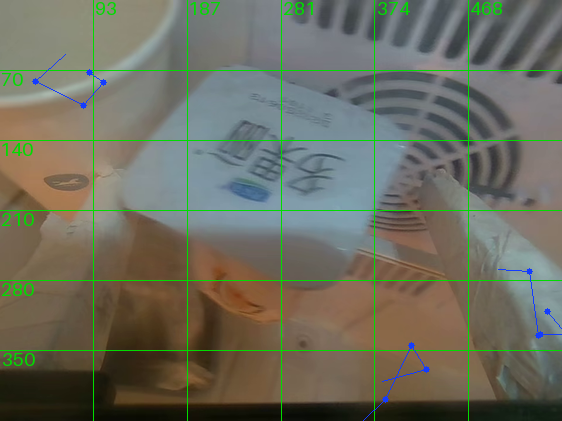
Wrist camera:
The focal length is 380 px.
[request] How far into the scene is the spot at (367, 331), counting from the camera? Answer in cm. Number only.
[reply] 27.5
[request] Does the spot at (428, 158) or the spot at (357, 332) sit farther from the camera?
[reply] spot at (357, 332)
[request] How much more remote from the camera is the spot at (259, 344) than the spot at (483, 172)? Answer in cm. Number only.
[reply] 13.3
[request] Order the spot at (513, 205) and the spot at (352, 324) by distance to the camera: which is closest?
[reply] spot at (513, 205)
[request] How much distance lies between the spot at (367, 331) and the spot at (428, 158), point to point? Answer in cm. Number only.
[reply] 16.5
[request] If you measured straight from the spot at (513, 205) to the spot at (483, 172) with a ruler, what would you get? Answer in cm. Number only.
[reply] 1.9
